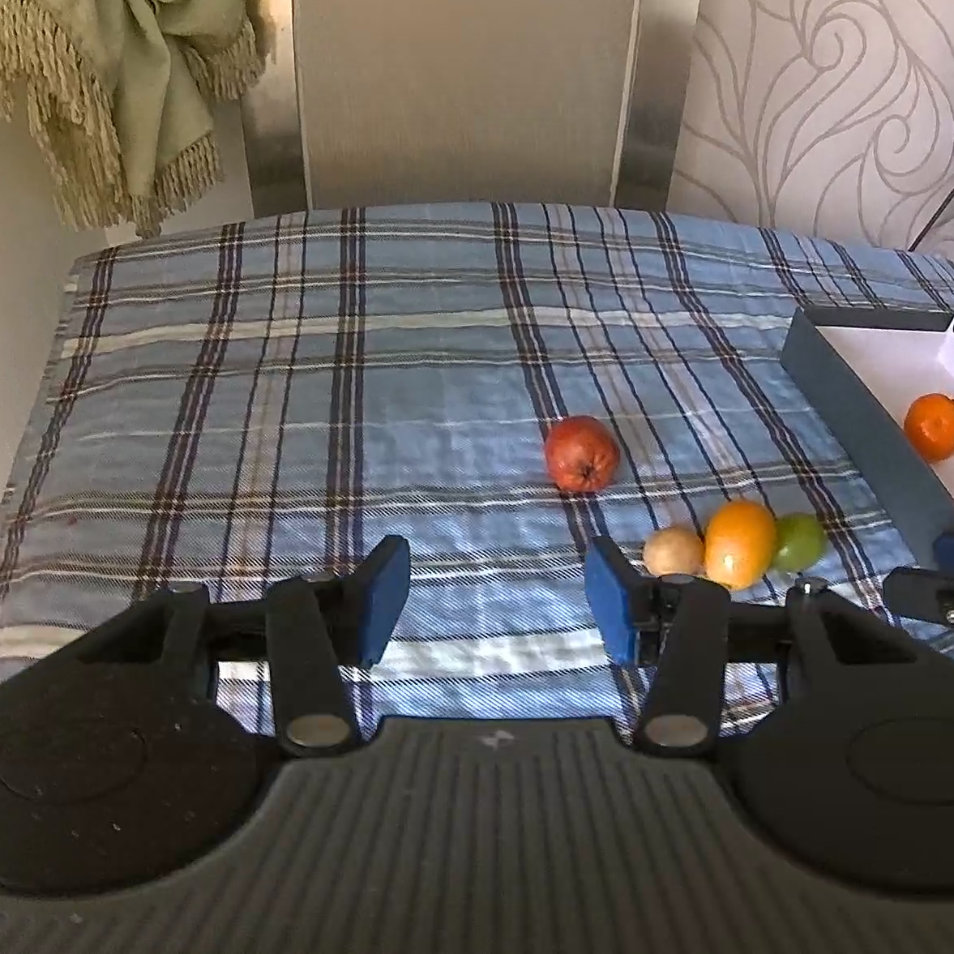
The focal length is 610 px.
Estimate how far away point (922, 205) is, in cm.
62.1
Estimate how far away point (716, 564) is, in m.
0.23
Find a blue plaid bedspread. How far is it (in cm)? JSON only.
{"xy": [258, 399], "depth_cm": 30.7}
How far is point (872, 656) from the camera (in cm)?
7.2
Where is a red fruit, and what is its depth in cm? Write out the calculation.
Position in the image: (583, 454)
Edge pixels: (581, 416), (581, 491)
Span in the image = 491 - 416 = 75 px
Real span ~ 3.4 cm
Distance = focal length * real span / span in the image = 610 * 3.4 / 75 = 27.7 cm
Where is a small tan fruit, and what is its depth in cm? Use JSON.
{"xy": [673, 549], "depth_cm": 23.3}
